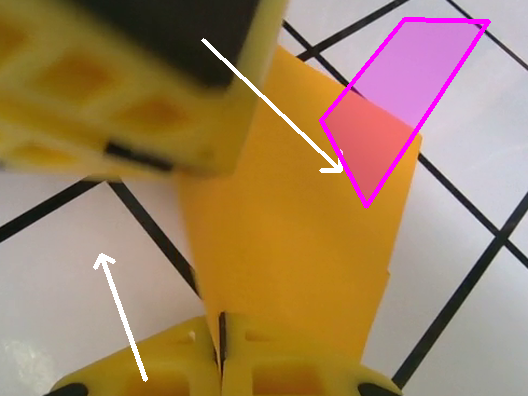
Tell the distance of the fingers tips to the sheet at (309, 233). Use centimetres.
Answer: 5.2 cm
